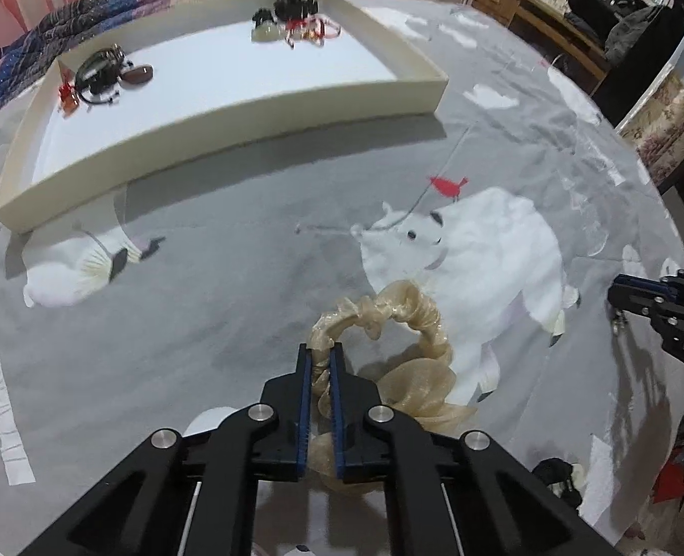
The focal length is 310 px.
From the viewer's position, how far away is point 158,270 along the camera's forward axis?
0.14m

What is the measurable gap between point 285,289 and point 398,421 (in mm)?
90

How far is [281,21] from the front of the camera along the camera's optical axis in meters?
0.25

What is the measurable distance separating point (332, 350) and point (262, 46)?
0.28m

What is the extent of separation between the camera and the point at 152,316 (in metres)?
0.13

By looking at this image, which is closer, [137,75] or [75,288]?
[75,288]

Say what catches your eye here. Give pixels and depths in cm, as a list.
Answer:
- cream tray (239, 107): 14.5 cm
- cream ruffled scrunchie (399, 308): 12.2 cm

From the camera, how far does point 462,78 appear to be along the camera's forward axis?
9.86 inches

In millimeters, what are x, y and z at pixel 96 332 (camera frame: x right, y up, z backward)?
(-124, -28, -120)

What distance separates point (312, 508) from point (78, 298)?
160mm

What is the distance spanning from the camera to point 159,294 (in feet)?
0.44

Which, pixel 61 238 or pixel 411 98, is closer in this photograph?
pixel 61 238

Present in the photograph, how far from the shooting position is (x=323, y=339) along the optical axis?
0.369ft

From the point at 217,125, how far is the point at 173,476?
0.17m

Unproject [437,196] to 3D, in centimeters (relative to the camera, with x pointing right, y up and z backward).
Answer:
(5.9, 5.0, -18.1)

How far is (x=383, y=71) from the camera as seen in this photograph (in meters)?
0.23

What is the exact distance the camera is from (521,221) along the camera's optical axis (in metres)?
0.19

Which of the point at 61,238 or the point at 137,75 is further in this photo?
the point at 137,75
